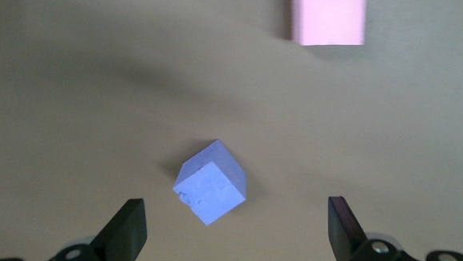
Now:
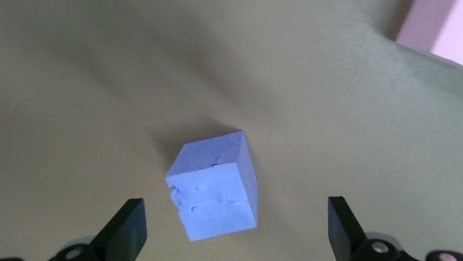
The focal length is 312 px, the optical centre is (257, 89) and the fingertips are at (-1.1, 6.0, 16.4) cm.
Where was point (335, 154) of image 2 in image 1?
[288, 131]
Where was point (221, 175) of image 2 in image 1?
[207, 173]
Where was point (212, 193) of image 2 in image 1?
[207, 187]
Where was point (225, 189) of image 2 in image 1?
[214, 181]
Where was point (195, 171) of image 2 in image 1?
[189, 177]
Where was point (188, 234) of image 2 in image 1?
[204, 221]
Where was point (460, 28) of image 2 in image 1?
[313, 24]
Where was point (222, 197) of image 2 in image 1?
[214, 188]
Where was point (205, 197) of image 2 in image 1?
[203, 191]
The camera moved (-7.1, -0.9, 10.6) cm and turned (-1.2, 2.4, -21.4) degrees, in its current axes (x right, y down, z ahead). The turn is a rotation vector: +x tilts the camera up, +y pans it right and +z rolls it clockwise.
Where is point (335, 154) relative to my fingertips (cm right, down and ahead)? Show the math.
Match in image 1: (288, 131)
Lens distortion: small
Without the rotation = (288, 131) rotated by (1.2, -2.4, 21.4) degrees = (259, 130)
Shift in x = 259 − 335 = -76 px
Pixels from centre = 259 − 257 = 2 px
Depth = (focal length × move right − pixels from centre × move ahead) / shift = (312 × (-7.1) − 2 × 10.6) / (-76) = (-2215.2 − 21.2) / (-76) = -2236.4 / (-76) = 29.4 cm
Right of the camera = (x − centre x) × depth / focal length = (335 − 257) × 29.4 / 312 = 7.3 cm
Down from the camera = (y − centre y) × depth / focal length = (154 − 89) × 29.4 / 312 = 6.1 cm
Offset = (right, down, depth) − fingertips = (7.3, 6.1, 29.4) − (-1.1, 6.0, 16.4) = (8.4, 0.1, 13.0) cm
Between the fingers? no
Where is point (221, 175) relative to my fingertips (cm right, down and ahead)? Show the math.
Match in image 1: (207, 173)
Lens distortion: small
Without the rotation = (207, 173) rotated by (1.2, -2.4, 21.4) degrees = (168, 140)
Shift in x = 168 − 221 = -53 px
Pixels from centre = 168 − 257 = -89 px
Depth = (focal length × move right − pixels from centre × move ahead) / shift = (312 × (-7.1) − (-89) × 10.6) / (-53) = (-2215.2 − (-943.4)) / (-53) = -1271.8 / (-53) = 24.0 cm
Right of the camera = (x − centre x) × depth / focal length = (221 − 257) × 24.0 / 312 = -2.8 cm
Down from the camera = (y − centre y) × depth / focal length = (175 − 89) × 24.0 / 312 = 6.6 cm
Offset = (right, down, depth) − fingertips = (-2.8, 6.6, 24.0) − (-1.1, 6.0, 16.4) = (-1.7, 0.6, 7.6) cm
Between the fingers? no
